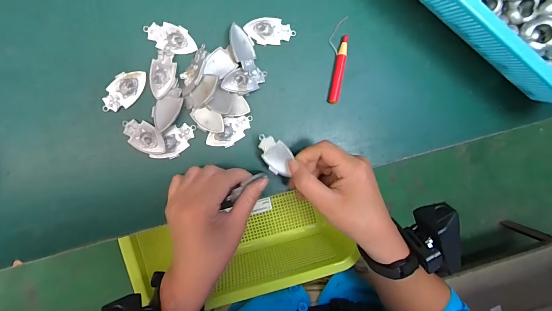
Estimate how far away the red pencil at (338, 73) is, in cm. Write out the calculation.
Edges: (346, 34), (332, 104)
Real span parallel to the image plane ≈ 6.9 cm
Apparent span = √((346 - 332)² + (104 - 34)²) = 71 px
Focal length ≈ 300 px
Distance from the camera = focal length · real span / apparent span = 300 · 6.9 / 71 = 29.2 cm
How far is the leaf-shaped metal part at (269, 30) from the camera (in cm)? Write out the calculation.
Edges: (244, 31), (295, 31)
Real span parallel to the image plane ≈ 4.8 cm
Apparent span = 295 - 244 = 51 px
Distance from the camera = focal length · real span / apparent span = 300 · 4.8 / 51 = 28.2 cm
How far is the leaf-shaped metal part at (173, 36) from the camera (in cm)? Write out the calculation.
Edges: (144, 31), (196, 44)
Real span parallel to the image plane ≈ 4.9 cm
Apparent span = √((196 - 144)² + (44 - 31)²) = 54 px
Distance from the camera = focal length · real span / apparent span = 300 · 4.9 / 54 = 27.2 cm
